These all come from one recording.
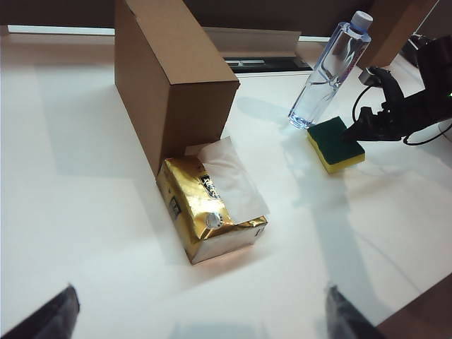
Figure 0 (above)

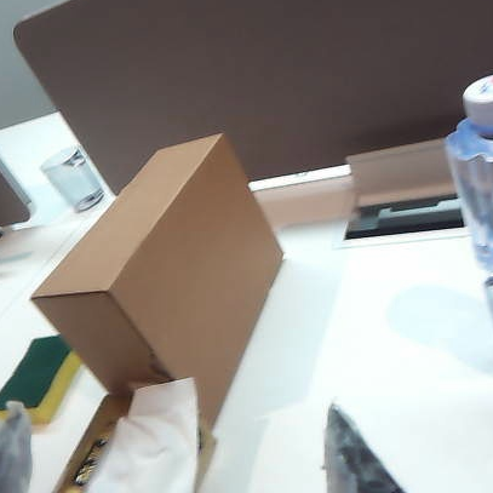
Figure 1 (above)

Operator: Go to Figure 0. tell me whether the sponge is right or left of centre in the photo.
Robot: right
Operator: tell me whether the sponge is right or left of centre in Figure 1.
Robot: left
